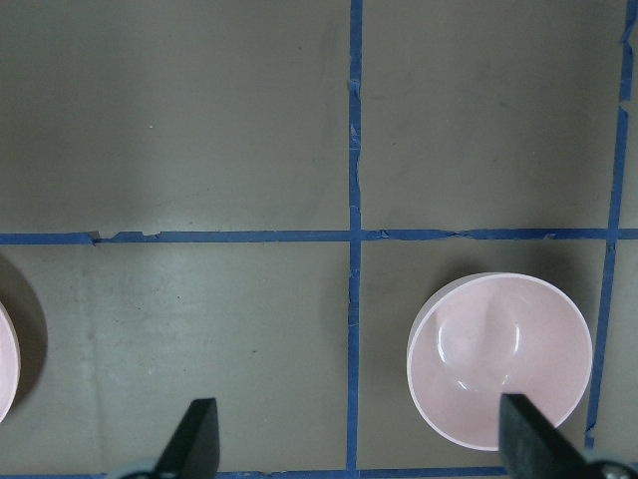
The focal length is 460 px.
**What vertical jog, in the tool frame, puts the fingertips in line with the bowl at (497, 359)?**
79mm down

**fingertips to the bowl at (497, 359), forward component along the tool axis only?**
265mm

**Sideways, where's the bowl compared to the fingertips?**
153mm right

